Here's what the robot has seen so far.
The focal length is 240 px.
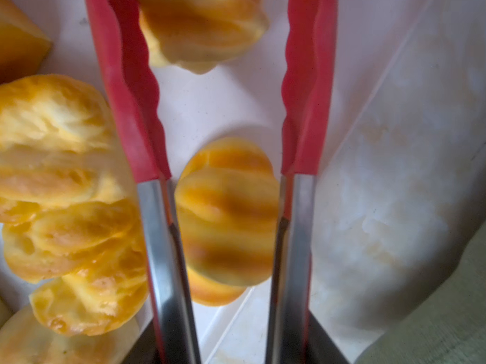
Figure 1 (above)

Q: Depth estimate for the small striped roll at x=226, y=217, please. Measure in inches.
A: 4.3 in
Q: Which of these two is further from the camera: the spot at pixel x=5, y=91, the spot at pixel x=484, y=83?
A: the spot at pixel x=484, y=83
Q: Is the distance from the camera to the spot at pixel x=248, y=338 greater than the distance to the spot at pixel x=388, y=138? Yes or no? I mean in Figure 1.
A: yes
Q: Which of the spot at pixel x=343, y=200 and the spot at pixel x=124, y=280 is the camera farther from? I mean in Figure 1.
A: the spot at pixel x=343, y=200
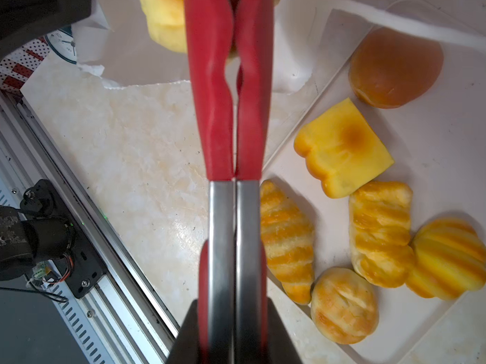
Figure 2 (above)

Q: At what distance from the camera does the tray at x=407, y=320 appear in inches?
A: 11.9 in
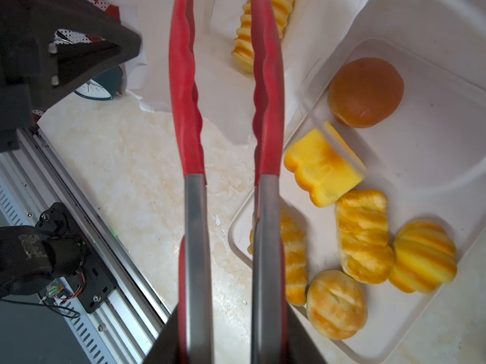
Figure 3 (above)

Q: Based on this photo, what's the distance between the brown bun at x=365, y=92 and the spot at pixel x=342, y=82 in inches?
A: 1.3 in
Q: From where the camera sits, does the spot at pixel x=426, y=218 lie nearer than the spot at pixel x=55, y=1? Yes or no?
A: no
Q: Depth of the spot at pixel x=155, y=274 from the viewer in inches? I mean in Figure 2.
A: 14.2 in
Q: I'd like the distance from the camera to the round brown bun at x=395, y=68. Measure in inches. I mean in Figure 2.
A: 11.0 in
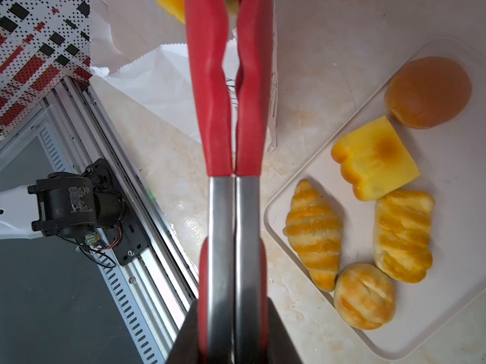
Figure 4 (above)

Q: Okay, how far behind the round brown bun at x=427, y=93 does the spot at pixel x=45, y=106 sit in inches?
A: 7.3 in
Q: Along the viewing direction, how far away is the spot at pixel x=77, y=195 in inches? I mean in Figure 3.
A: 17.1 in
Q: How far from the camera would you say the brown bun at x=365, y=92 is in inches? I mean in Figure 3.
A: 13.0 in
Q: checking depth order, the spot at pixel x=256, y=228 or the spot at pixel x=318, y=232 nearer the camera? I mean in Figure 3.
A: the spot at pixel x=256, y=228
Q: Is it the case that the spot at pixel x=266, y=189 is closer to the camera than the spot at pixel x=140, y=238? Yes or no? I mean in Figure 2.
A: yes
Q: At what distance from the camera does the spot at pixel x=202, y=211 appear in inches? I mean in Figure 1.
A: 4.3 in
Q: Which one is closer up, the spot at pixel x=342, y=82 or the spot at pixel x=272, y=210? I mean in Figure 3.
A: the spot at pixel x=272, y=210
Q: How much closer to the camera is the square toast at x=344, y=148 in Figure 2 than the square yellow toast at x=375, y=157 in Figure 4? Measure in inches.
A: 1.8 in
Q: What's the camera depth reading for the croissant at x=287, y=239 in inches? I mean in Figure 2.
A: 11.2 in
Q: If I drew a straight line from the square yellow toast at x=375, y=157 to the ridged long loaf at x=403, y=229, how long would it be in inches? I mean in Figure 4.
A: 3.7 in
